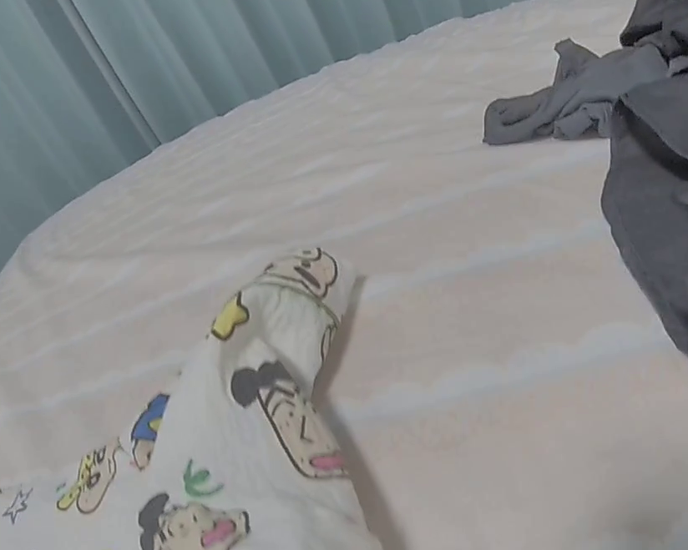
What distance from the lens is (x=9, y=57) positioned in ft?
3.573

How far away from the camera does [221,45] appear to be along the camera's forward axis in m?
1.156

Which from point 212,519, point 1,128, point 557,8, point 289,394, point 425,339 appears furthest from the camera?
point 1,128

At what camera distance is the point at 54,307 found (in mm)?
455

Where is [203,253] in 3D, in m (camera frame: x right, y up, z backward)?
(-0.120, 0.020, -0.366)

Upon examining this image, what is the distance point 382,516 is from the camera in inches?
5.04

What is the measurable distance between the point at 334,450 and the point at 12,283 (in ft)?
2.736

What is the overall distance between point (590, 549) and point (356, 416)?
0.098 metres

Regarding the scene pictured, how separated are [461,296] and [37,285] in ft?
2.104

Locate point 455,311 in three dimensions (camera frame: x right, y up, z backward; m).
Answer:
(0.050, -0.016, -0.191)

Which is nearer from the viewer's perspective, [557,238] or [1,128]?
[557,238]

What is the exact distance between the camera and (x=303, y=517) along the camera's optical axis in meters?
0.100

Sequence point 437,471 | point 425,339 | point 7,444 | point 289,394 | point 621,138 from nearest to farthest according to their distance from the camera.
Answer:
point 437,471 → point 289,394 → point 425,339 → point 621,138 → point 7,444

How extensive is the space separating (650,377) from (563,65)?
0.883 feet

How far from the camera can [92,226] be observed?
687 mm

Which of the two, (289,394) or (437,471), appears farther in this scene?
(289,394)

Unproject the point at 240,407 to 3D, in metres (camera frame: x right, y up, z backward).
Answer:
(-0.038, -0.047, -0.148)

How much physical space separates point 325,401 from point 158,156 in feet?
2.984

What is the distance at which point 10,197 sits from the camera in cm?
135.0

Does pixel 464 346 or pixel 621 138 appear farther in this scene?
pixel 621 138

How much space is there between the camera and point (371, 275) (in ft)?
0.782

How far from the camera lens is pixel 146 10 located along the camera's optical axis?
1079 mm

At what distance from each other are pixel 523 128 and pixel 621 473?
10.00 inches
